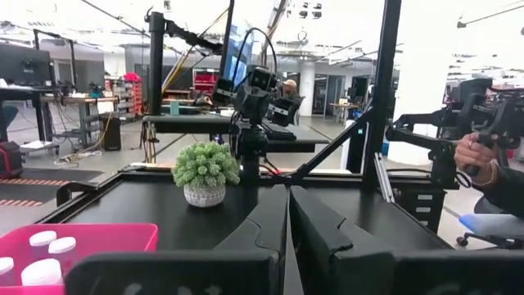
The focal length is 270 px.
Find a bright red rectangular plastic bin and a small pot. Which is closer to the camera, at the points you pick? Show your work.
Bright red rectangular plastic bin: pixel (101, 238), depth ≈ 39.2 cm
Small pot: pixel (205, 197), depth ≈ 58.4 cm
Compare the depths: 39.2 < 58.4
Closer to the camera: bright red rectangular plastic bin
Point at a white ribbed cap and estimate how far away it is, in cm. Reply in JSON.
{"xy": [42, 273], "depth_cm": 30.6}
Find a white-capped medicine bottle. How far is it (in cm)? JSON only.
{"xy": [41, 238], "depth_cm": 36.0}
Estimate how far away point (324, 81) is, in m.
4.364
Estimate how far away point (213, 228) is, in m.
0.503
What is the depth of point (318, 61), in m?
4.301
